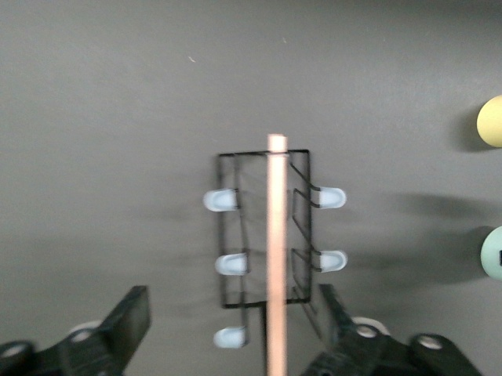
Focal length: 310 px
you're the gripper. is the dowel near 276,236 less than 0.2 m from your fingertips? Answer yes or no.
yes
